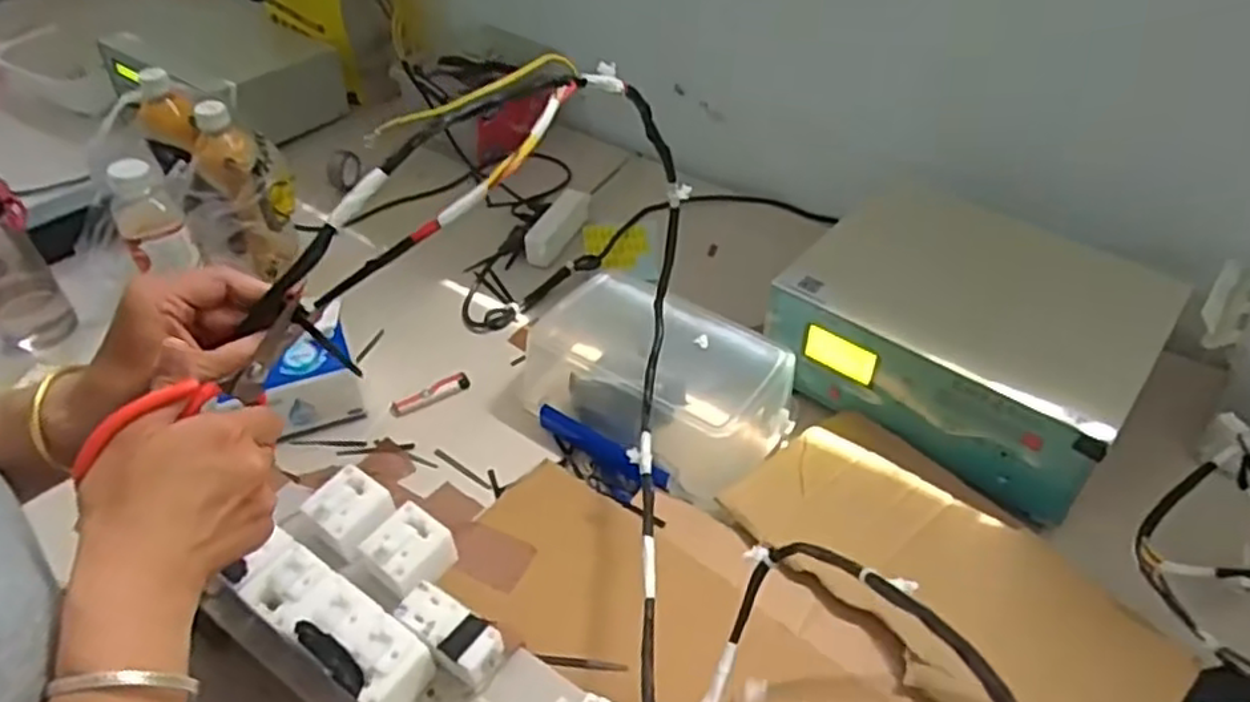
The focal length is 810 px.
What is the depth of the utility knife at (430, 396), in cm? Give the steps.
Edges: (390, 411), (469, 378)
Physical span across the line of sight: about 8.8 cm
Apparent span = sqrt((469 - 390)^2 + (411 - 378)^2) = 86 px
Depth = focal length * physical span / apparent span = 810 * 8.8 / 86 = 82.9 cm
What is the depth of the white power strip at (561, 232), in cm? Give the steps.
Edges: (585, 192), (527, 263)
Physical span across the line of sight: about 11.5 cm
Apparent span = sqrt((585 - 527)^2 + (263 - 192)^2) = 92 px
Depth = focal length * physical span / apparent span = 810 * 11.5 / 92 = 101.2 cm
